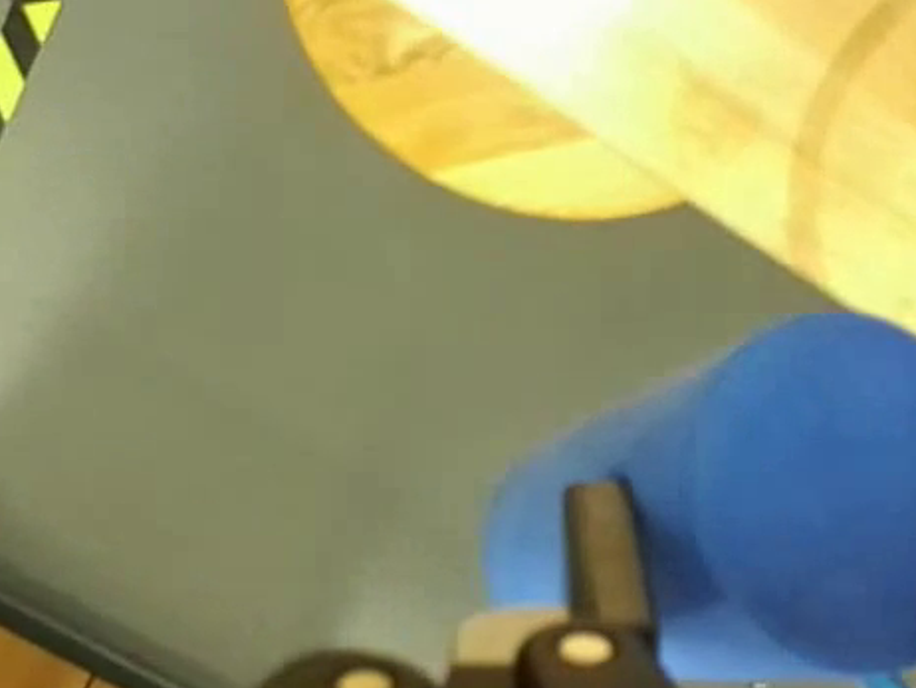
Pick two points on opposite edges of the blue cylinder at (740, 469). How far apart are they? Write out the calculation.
Real size: about 3.8 cm
Endpoints: (729, 682), (748, 338)
Size in pixels = sqrt((748 - 729)^2 + (682 - 338)^2) = 345 px
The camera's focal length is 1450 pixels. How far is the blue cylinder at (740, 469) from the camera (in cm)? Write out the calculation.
Distance from the camera = focal length * real size / size in pixels = 1450 * 3.8 / 345 = 16.0 cm
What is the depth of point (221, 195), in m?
1.837
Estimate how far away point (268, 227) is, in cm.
186.0
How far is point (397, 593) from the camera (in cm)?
234.0
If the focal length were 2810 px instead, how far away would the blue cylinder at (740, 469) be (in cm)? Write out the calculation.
Distance from the camera = focal length * real size / size in pixels = 2810 * 3.8 / 345 = 31.0 cm
